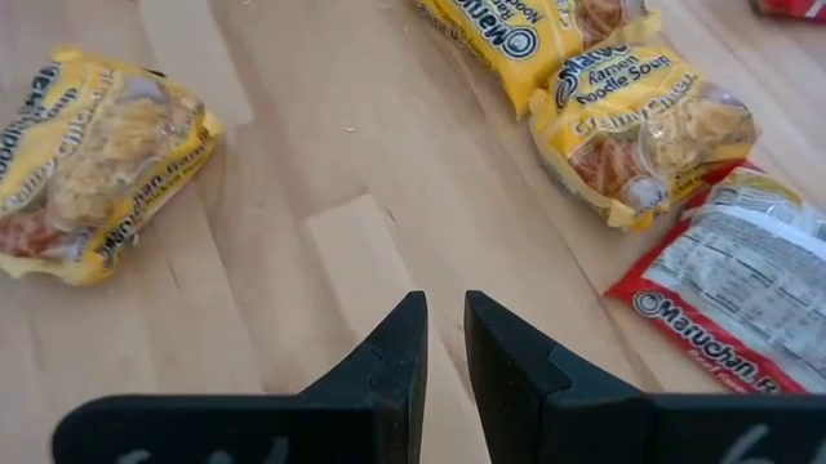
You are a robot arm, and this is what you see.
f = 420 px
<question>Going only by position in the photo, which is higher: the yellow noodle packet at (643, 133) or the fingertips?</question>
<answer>The yellow noodle packet at (643, 133)</answer>
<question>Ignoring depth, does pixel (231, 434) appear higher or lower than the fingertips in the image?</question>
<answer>Lower</answer>
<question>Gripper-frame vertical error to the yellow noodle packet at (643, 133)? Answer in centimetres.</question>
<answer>2.8 centimetres up</answer>
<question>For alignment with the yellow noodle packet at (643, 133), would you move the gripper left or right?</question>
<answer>Right</answer>
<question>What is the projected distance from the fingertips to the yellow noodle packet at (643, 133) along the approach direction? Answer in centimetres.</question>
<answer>13.7 centimetres</answer>
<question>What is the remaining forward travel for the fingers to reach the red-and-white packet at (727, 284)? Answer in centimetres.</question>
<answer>9.3 centimetres</answer>
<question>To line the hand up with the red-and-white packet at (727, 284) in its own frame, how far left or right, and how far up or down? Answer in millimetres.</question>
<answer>149 millimetres to the right; 41 millimetres down</answer>
